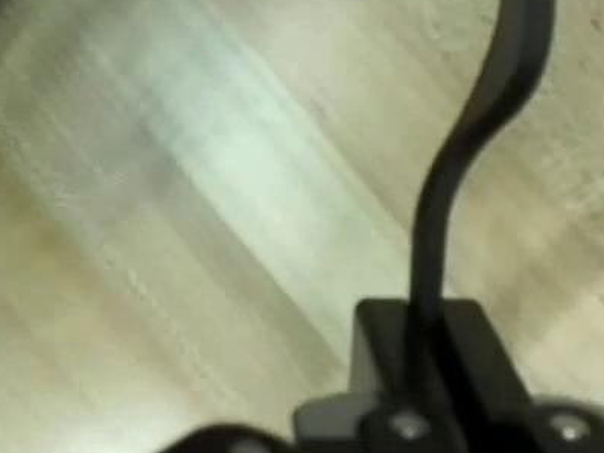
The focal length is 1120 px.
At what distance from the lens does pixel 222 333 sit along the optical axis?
22.7 centimetres

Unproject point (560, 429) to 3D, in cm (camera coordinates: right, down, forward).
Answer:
(2.9, 2.3, 12.7)

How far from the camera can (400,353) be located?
14.9 cm

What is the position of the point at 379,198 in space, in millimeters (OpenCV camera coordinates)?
(15, -5, 218)

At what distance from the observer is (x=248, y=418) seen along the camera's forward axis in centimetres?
23.0

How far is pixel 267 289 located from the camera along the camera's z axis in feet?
0.735

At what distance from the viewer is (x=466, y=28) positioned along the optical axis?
0.209 meters

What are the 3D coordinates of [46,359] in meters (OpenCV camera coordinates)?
(-0.054, 0.028, 0.233)

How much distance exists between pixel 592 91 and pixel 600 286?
0.037m

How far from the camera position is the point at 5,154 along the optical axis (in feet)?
0.740

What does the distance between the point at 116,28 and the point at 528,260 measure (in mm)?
92

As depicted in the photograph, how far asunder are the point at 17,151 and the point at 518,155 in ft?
0.326

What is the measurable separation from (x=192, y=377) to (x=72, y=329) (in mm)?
27

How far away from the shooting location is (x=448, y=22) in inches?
8.25

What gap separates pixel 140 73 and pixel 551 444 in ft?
0.406

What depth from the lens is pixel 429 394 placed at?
0.454 feet

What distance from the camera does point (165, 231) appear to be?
0.224 m
